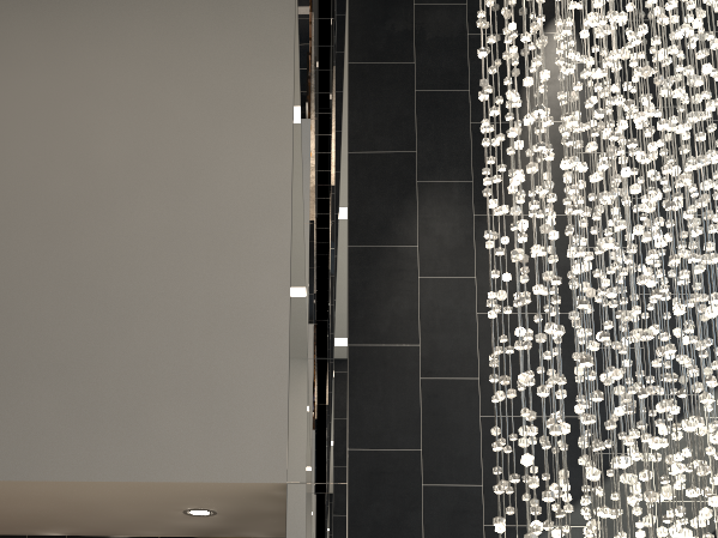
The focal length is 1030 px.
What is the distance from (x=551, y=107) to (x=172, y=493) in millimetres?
2921

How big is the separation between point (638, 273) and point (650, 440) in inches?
85.2

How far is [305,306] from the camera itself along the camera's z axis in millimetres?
5427

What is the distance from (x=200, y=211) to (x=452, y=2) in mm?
1882

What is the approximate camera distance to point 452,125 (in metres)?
5.93

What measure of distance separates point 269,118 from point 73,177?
1114 mm

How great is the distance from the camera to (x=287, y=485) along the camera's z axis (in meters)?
4.99

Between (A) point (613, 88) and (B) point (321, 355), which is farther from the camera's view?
(B) point (321, 355)

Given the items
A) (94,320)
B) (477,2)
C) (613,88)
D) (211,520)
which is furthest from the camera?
(477,2)

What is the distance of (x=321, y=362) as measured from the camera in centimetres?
529

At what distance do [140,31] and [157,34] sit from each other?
0.10 metres

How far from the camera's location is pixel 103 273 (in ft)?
18.0

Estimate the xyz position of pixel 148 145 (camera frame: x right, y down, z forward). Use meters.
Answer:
(-1.16, -0.66, 5.83)

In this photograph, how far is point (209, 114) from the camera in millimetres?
5924

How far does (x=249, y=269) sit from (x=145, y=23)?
5.41ft

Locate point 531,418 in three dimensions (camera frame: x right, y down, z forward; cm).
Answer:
(66, 57, 398)

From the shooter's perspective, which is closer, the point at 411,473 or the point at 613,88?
the point at 613,88

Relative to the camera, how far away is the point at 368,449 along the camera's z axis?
200 inches

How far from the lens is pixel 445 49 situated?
615 cm

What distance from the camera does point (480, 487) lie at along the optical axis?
502 cm

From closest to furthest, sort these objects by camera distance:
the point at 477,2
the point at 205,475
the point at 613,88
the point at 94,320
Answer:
the point at 613,88, the point at 205,475, the point at 94,320, the point at 477,2

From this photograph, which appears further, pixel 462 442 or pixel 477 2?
pixel 477 2

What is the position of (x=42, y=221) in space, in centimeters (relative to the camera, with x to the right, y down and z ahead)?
(-170, -26, 561)
